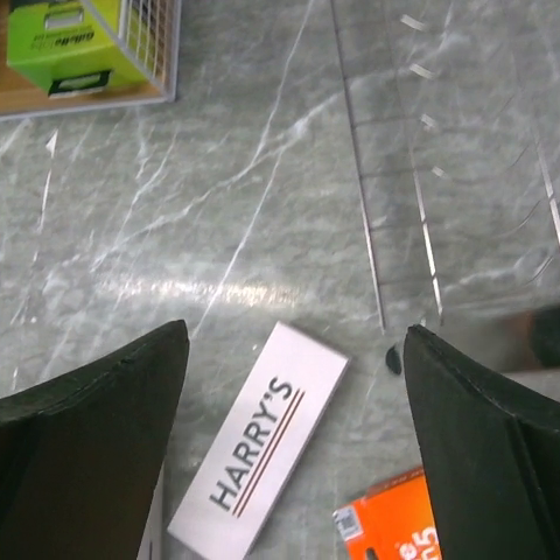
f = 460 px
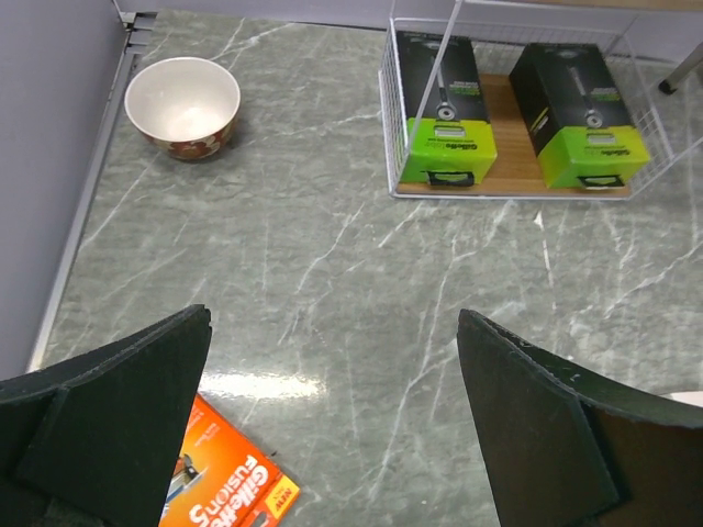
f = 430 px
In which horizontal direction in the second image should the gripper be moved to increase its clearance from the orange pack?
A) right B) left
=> A) right
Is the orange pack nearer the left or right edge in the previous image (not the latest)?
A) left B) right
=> B) right
